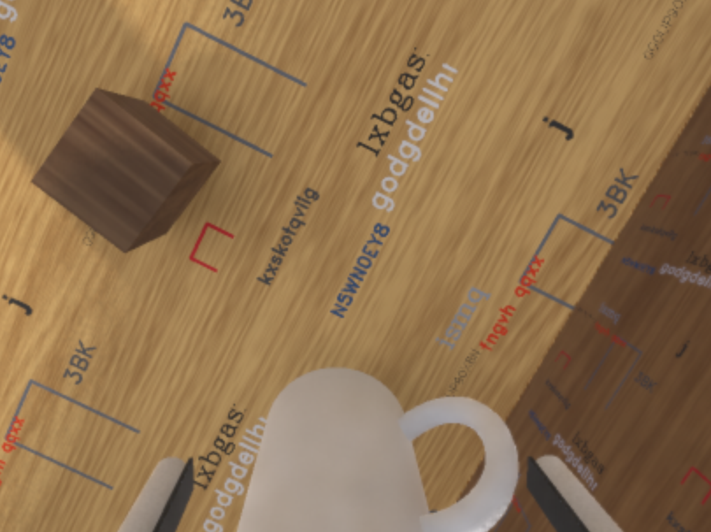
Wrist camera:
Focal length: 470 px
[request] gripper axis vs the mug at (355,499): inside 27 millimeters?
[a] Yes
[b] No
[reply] a
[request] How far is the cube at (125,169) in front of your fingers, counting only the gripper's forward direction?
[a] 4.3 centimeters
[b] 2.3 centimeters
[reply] a
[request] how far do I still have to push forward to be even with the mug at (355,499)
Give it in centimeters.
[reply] 0.6 centimeters
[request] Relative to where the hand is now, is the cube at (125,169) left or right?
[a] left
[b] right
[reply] a
